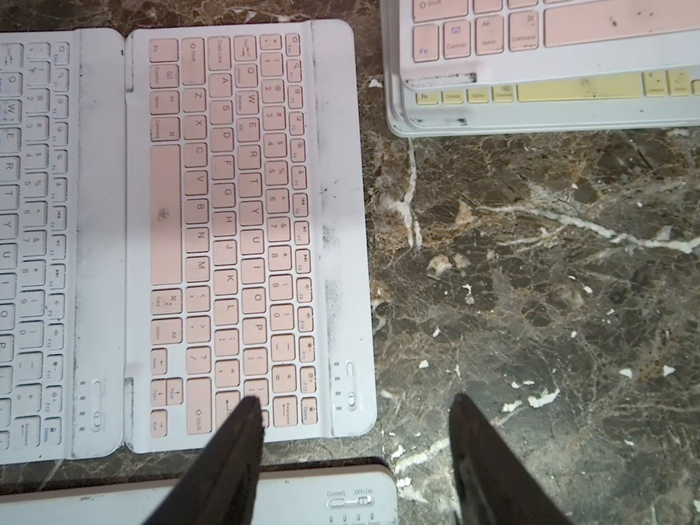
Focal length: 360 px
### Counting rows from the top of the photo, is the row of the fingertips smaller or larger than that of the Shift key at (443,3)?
larger

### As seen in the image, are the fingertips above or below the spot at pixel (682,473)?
above

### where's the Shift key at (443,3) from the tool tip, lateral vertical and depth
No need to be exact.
right 5 cm, then up 10 cm, then forward 16 cm

